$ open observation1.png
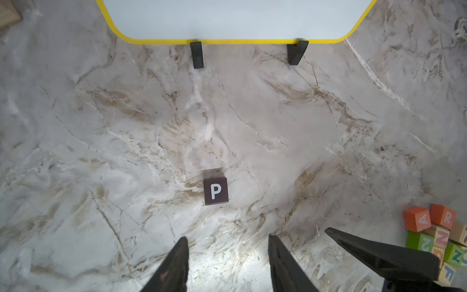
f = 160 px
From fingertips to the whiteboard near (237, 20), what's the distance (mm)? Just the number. 210
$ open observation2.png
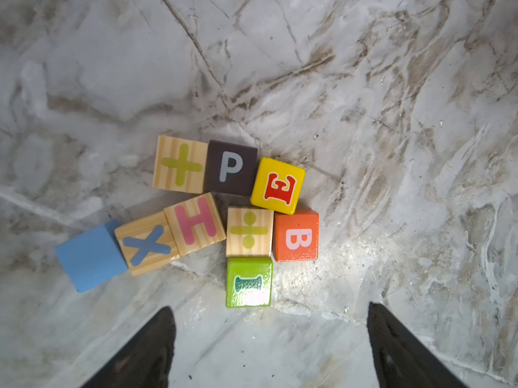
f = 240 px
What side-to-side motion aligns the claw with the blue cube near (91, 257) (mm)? left: 104
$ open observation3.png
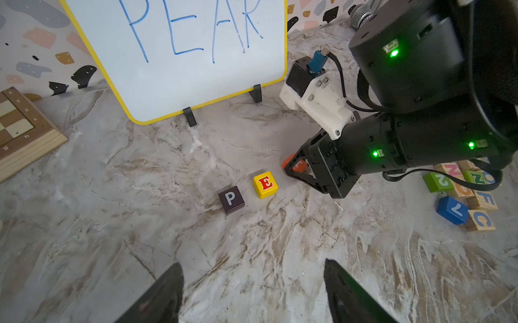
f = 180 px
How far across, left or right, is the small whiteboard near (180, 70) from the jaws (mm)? left: 119
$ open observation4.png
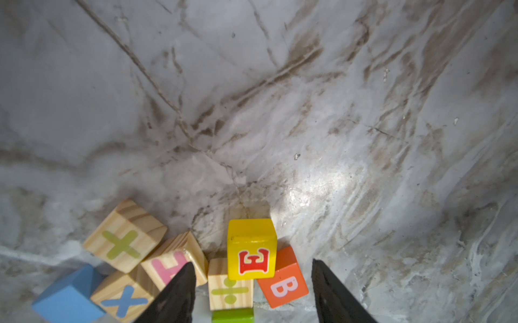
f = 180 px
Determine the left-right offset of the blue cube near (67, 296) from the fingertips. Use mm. left: 111
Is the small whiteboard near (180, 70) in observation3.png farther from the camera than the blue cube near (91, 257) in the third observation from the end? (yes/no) yes
